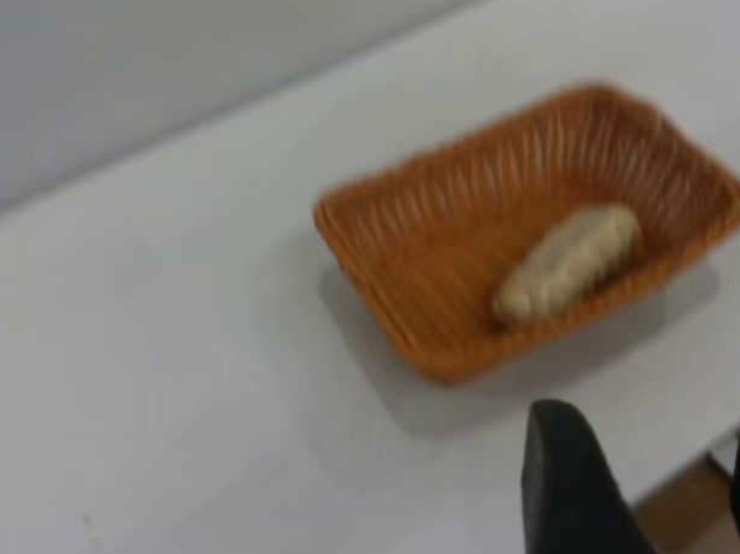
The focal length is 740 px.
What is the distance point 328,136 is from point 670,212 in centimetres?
35.6

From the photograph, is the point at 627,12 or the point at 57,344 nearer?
the point at 57,344

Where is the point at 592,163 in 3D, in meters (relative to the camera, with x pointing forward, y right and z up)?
(0.665, 0.198, 0.102)

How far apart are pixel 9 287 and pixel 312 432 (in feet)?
1.093

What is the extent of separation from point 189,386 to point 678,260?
0.381 meters

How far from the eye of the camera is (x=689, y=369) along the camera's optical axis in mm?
564

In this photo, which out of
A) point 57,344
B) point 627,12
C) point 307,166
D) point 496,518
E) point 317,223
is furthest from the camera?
point 627,12

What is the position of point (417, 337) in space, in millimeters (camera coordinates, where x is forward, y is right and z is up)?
(580, 38, -48)

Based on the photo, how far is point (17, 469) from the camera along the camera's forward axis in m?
0.564

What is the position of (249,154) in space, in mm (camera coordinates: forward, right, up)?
(786, -127, 129)

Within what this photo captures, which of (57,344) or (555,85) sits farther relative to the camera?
(555,85)

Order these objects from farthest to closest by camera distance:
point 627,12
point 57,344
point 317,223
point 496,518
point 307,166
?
1. point 627,12
2. point 307,166
3. point 57,344
4. point 317,223
5. point 496,518

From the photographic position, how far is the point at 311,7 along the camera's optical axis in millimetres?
850

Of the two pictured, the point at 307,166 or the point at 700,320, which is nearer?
the point at 700,320

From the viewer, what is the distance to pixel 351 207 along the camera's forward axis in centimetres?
60.2

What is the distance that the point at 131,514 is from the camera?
532 mm

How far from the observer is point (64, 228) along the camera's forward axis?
0.738 m

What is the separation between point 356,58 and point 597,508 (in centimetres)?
85.0

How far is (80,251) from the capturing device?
713 mm

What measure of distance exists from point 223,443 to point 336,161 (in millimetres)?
325

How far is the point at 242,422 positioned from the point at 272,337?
3.17 inches

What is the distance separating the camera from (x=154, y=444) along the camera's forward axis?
22.27 inches

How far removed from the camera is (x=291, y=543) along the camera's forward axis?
0.506 metres
